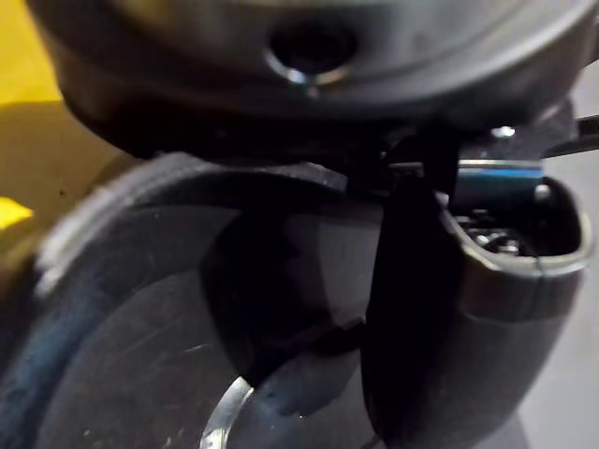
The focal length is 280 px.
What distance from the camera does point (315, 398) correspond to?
4.14 inches

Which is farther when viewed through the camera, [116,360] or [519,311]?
[116,360]

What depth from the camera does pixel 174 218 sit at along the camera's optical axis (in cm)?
7.1

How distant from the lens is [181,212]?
7.1cm

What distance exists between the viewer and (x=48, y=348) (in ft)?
0.20

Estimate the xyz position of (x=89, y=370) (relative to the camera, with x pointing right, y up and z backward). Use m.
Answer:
(-0.056, -0.033, -0.070)

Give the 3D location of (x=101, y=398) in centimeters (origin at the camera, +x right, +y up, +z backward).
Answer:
(-5.4, -4.1, -7.2)

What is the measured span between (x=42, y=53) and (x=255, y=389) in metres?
0.13

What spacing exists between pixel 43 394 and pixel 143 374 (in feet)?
0.07

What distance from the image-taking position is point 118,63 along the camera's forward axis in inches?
1.74

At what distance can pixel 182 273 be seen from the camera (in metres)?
0.08

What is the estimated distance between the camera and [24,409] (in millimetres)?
58

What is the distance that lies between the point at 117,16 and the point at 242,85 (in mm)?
19

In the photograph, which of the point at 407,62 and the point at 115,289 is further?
the point at 115,289

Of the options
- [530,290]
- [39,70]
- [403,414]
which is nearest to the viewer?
[530,290]

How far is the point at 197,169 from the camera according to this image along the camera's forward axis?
6.7 centimetres

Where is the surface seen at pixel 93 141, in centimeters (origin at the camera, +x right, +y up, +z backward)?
(-7.1, 3.2, -9.1)

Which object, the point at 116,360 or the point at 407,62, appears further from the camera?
the point at 116,360

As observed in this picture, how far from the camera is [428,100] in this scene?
4.6 cm

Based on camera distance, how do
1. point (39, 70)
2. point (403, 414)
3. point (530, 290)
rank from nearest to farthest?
point (530, 290) < point (403, 414) < point (39, 70)

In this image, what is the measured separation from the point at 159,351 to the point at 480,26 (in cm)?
10.1
